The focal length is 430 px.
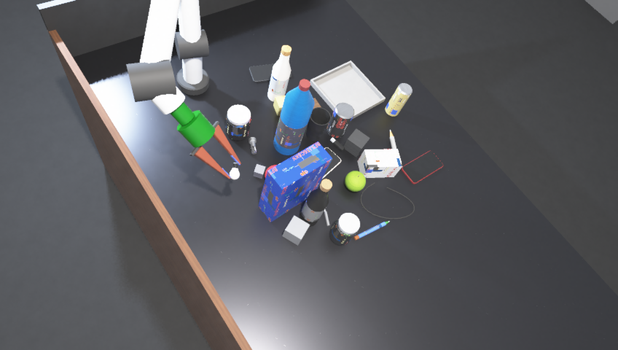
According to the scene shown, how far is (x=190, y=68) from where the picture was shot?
135.7 cm

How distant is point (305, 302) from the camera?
1.19m

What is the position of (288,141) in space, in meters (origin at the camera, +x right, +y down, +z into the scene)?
(-0.065, -0.106, 1.336)

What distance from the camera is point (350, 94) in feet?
5.21

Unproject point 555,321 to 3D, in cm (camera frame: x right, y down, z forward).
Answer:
(76.9, 45.8, 132.9)

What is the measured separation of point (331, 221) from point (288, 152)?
0.27m

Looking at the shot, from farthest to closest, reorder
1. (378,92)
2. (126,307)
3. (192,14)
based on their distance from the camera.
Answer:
(126,307) → (378,92) → (192,14)

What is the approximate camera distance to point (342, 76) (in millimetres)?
1623

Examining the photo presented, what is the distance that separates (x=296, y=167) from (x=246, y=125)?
29.5cm

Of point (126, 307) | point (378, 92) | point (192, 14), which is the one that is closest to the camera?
point (192, 14)

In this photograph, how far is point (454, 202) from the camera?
146.2cm

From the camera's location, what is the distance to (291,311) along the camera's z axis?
3.854 feet

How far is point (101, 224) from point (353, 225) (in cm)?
125.5

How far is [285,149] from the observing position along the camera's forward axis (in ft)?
4.52

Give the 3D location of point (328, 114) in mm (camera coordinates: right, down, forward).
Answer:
(63, -199, 1394)

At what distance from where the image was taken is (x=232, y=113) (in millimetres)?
1321

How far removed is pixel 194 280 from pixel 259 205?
0.945 feet

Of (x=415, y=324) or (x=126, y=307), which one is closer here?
(x=415, y=324)

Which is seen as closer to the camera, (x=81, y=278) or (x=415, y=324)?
(x=415, y=324)

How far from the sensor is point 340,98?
5.153 ft

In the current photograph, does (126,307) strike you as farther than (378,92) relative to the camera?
Yes

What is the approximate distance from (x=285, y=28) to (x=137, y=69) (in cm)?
91.9

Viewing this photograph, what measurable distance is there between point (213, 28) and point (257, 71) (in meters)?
0.25
